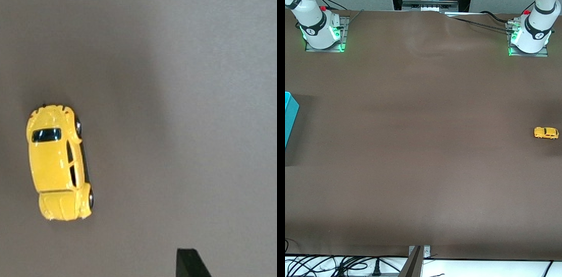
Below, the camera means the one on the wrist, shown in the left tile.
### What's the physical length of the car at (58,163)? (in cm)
10.5

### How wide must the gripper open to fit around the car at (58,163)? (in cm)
4.9

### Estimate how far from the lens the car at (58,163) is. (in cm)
32.8

